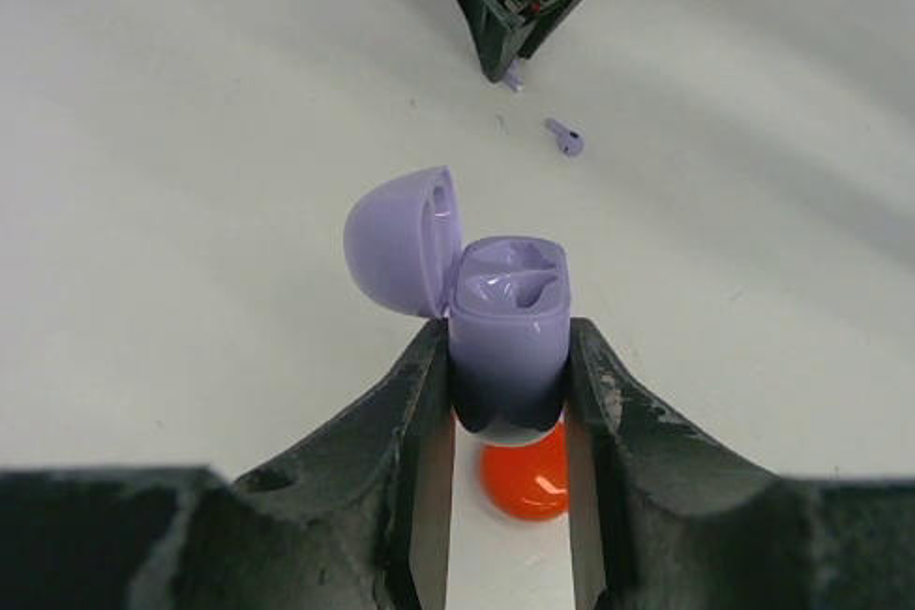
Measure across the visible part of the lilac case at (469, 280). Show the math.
True size ≈ 4.7 cm
Opposite edges: (394, 181), (562, 402)
Apparent size = √((562 − 394)² + (402 − 181)²) = 278 px
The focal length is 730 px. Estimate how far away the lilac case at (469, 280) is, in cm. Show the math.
Distance from the camera = focal length × true size ÷ apparent size = 730 × 4.7 ÷ 278 = 12.3 cm
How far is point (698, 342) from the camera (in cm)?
40.1
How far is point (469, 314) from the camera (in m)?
0.114
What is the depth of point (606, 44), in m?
0.523
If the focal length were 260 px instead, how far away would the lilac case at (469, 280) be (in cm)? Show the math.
Distance from the camera = focal length × true size ÷ apparent size = 260 × 4.7 ÷ 278 = 4.4 cm
